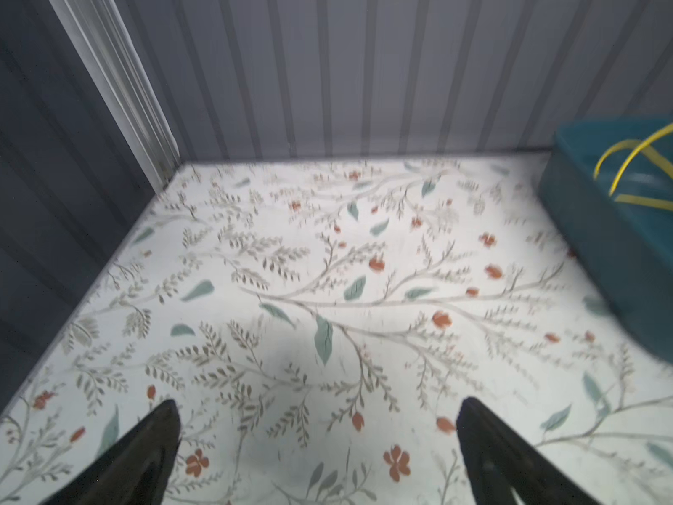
To center on the teal bin at pixel (634, 270), the arm must translate right.
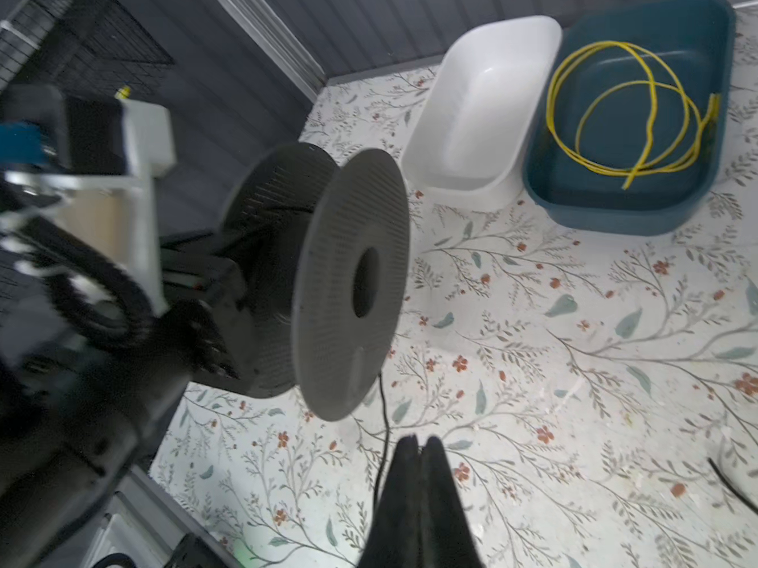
To center on the spool at pixel (331, 262), the arm must translate left.
